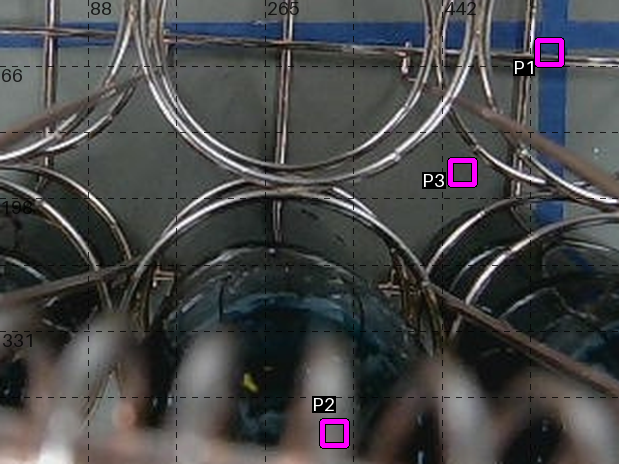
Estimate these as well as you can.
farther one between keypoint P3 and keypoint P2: keypoint P3
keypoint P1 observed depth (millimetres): 358
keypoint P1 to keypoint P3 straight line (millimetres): 54
